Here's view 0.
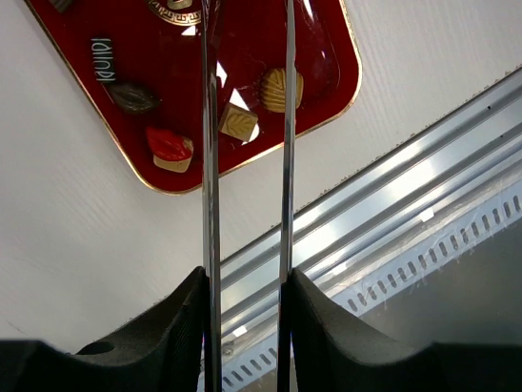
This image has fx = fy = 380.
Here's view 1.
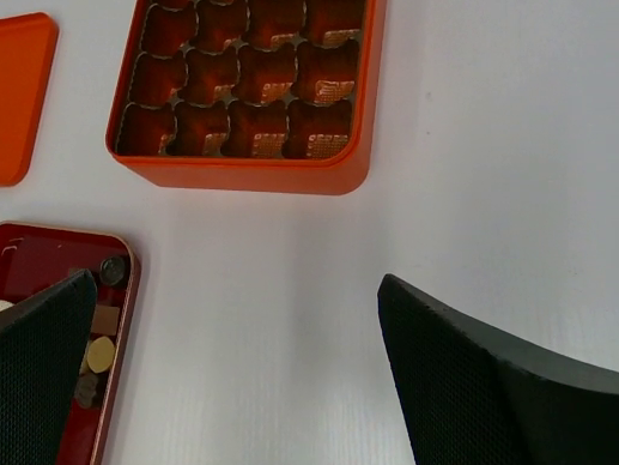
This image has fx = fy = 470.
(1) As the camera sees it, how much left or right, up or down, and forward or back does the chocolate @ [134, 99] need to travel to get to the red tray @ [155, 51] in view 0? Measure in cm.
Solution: 1.3 cm right / 3.1 cm up / 0.0 cm forward
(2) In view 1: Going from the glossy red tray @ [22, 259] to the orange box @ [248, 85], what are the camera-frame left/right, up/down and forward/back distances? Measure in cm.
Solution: 20.1 cm right / 13.2 cm up / 7.1 cm back
